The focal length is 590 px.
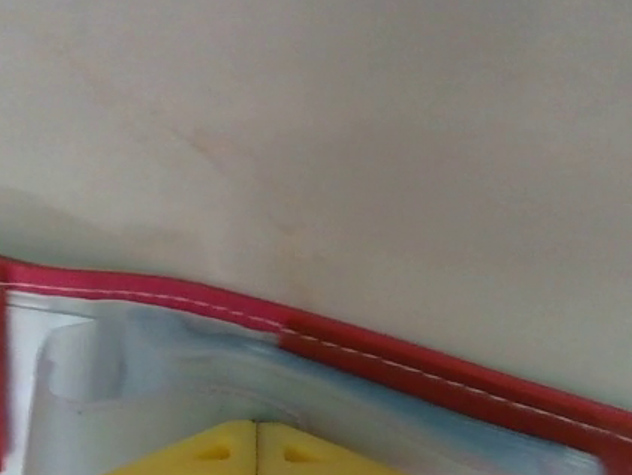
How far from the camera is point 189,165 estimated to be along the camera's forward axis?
0.273 feet

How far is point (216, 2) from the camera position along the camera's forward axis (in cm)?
7.5

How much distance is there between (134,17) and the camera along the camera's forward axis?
0.08 meters

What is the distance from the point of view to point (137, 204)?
8.7 centimetres

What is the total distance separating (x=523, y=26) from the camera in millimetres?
72

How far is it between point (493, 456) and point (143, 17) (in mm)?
82

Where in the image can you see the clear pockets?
[166,376]

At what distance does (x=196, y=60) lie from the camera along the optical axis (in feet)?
0.26

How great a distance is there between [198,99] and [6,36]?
0.03 m

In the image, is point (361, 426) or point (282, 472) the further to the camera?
point (361, 426)

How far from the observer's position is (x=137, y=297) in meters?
0.09

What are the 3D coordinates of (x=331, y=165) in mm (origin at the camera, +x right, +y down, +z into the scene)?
(2, -10, 81)

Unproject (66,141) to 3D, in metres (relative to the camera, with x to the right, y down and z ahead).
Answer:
(-0.037, -0.014, 0.085)

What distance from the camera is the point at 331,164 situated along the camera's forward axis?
8.1 cm

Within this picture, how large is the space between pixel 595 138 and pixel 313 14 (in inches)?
1.48

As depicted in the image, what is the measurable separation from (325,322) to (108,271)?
35mm
